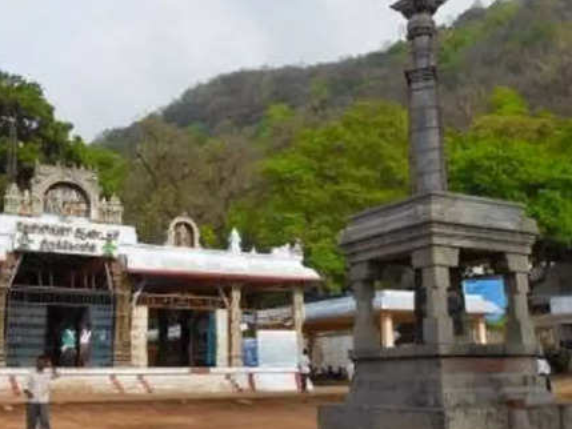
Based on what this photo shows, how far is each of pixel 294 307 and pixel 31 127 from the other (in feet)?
57.7

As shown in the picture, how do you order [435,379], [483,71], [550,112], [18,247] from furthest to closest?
[483,71], [550,112], [18,247], [435,379]

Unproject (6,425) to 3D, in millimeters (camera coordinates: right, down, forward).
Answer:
(-5947, 4490, 15274)

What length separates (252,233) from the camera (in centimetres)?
4129

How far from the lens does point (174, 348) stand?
32.1 meters

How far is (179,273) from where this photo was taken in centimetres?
2488

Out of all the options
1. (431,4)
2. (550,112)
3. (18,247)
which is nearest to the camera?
(431,4)

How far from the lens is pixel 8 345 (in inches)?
907

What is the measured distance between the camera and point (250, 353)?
27539 millimetres

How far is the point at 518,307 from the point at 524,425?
6.09 ft

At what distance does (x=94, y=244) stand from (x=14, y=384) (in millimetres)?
5074

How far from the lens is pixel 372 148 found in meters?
38.9

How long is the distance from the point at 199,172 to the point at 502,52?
45.4m

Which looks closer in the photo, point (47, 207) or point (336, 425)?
point (336, 425)

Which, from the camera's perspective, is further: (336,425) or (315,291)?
(315,291)

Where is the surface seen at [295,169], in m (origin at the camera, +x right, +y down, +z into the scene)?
(0.47, -2.33, 38.62)

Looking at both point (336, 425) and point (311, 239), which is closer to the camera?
point (336, 425)

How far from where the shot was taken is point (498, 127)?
4781 cm

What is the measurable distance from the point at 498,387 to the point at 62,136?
3165cm

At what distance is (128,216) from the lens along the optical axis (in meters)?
40.9

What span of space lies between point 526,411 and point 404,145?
32.6 meters

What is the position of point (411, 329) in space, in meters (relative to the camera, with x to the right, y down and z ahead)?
(6.01, 5.55, 35.66)

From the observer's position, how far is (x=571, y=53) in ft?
210
